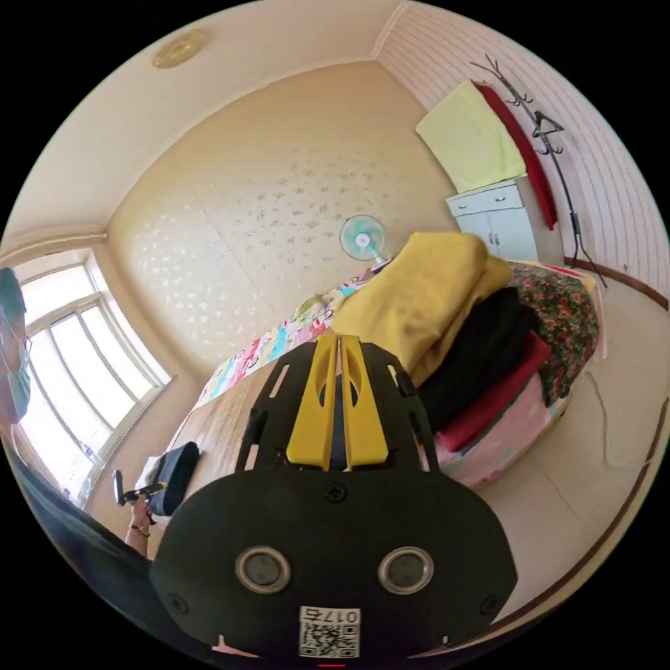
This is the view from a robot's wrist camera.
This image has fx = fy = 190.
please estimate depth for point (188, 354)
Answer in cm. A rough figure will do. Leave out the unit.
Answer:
209
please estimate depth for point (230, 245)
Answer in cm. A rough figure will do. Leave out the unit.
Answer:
156
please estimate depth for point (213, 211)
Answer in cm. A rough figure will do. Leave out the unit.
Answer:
135
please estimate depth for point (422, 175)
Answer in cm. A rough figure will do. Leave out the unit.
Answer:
133
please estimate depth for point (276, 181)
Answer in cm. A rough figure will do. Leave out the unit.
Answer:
129
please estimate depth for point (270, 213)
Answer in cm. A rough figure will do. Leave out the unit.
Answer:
144
